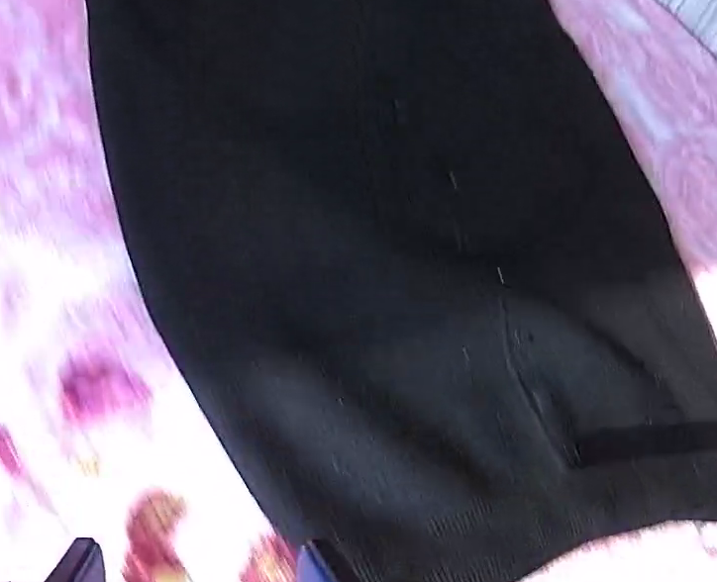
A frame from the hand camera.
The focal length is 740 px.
Guess how far the point at 147,112 is from the lens. Give it in centimetres.

43.0

Guess how far the point at 644,571 is from the lens. Give it in centimetres.

40.7

Guess how far the point at 318,165 is from the lens. Give it in centimetres.

45.4

Guess how far the point at 423,53 is from the lens. Give it in centimetres.

54.7

Guess how far the point at 210,27 is from the lens. Give it in centimetres.

48.5

